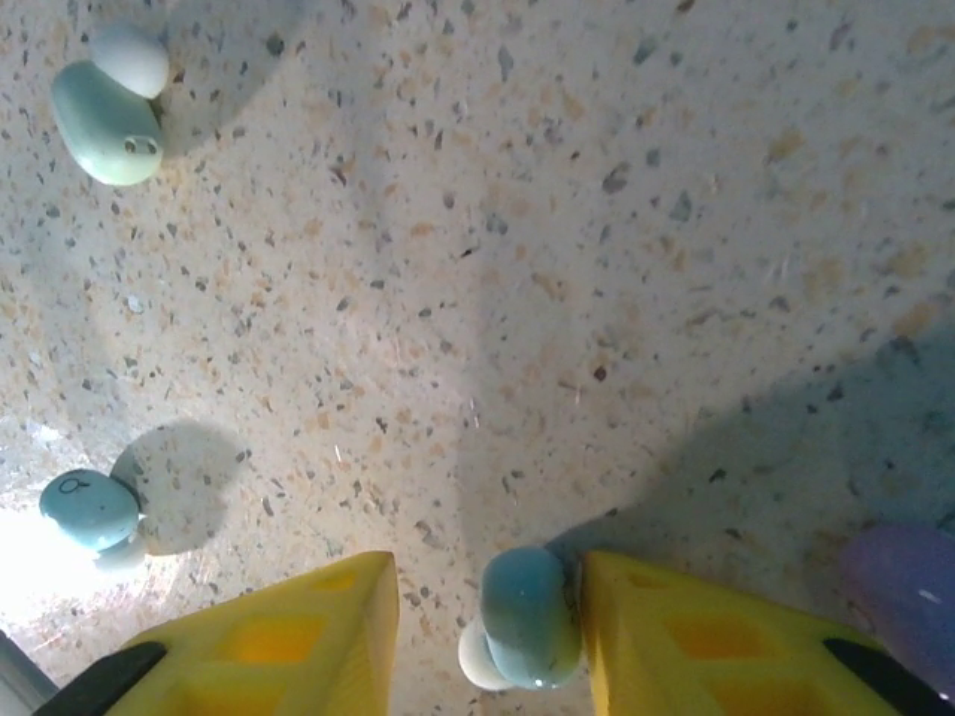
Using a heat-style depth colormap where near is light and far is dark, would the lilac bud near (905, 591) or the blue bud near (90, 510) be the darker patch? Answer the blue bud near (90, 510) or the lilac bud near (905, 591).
The blue bud
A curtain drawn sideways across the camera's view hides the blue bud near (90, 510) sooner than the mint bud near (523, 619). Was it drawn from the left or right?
Left
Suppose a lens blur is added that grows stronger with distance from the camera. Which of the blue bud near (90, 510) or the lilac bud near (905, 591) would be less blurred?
The lilac bud
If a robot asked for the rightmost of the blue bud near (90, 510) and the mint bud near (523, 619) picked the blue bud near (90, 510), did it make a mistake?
Yes
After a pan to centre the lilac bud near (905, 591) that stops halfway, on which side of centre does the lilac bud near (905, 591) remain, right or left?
Right
